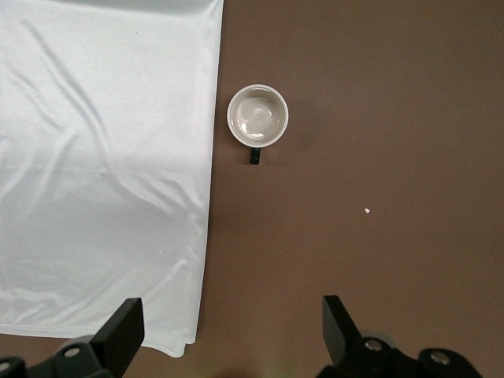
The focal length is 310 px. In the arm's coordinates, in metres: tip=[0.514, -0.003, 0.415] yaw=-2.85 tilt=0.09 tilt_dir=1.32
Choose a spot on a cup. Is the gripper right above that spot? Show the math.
Cup: pixel (257, 112)
Where the gripper would land: (255, 179)
Gap right in the picture ≈ 0.006 m
Gap up in the picture ≈ 0.125 m
Picture right, in the arm's axes = (cos(yaw), sin(yaw)) = (cos(-2.85), sin(-2.85)) = (-0.958, -0.287)
Picture up, in the arm's axes = (-sin(yaw), cos(yaw)) = (0.287, -0.958)
Move = gap right × picture right + gap up × picture up = 0.006 × (-0.958, -0.287) + 0.125 × (0.287, -0.958) = (0.030, -0.121) m
New position = tip + move = (0.514, -0.003) + (0.030, -0.121) = (0.544, -0.124) m
Length of the move = √(0.030² + (-0.121)²) = 0.125 m
Lined up (within 0.02 m)? 0.125 ≥ 0.02, so no
